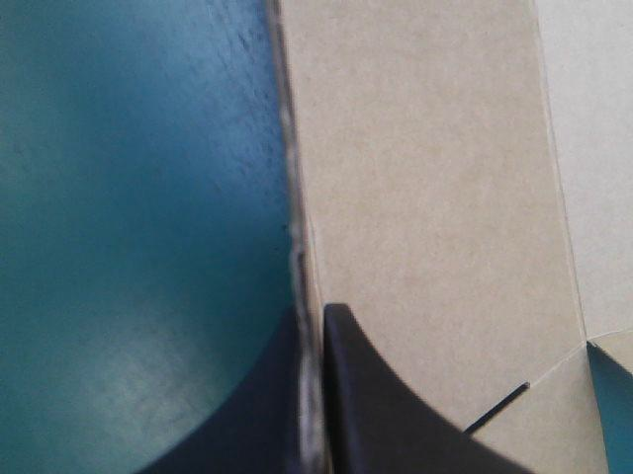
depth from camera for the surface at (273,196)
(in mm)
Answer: Close to 287 millimeters.
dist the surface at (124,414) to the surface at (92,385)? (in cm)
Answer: approx 2.5 centimeters
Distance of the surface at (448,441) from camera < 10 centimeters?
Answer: Yes.
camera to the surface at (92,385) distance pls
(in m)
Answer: 0.284 meters or so.
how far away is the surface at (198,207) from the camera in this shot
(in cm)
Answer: I'd estimate 28.6 centimeters.
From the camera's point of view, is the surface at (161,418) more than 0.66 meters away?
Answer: No.
